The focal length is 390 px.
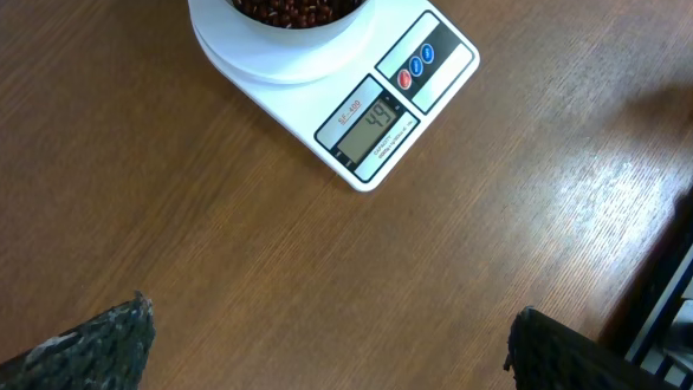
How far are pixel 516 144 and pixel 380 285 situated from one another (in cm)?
16.4

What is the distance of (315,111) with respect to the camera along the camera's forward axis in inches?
11.46

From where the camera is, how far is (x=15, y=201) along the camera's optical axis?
0.289m

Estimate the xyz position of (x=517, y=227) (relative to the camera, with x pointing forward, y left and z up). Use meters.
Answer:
(0.318, -0.140, -0.027)

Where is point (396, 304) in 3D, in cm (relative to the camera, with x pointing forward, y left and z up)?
(30.3, -3.9, -8.6)

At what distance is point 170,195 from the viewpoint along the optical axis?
0.298 m

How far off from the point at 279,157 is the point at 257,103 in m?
0.046

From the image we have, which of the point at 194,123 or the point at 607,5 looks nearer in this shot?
the point at 194,123

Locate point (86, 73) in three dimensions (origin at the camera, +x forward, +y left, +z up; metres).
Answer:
(0.304, 0.211, 0.099)

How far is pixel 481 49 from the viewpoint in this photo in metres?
0.332

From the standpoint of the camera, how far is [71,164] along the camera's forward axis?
0.295m

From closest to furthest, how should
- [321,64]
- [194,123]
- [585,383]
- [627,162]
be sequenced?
[585,383] → [321,64] → [194,123] → [627,162]

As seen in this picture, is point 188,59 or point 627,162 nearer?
point 188,59

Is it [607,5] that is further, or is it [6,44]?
[607,5]

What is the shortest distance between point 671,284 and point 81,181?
471 mm

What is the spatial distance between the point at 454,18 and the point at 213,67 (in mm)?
211

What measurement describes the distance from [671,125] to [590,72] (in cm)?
8.4

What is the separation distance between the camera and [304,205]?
1.003 feet

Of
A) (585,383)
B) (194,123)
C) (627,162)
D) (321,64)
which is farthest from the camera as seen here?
(627,162)

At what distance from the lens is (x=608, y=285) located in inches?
12.57

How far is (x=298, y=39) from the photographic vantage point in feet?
0.831

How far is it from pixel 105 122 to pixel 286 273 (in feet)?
0.620

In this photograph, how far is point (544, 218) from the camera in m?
0.320
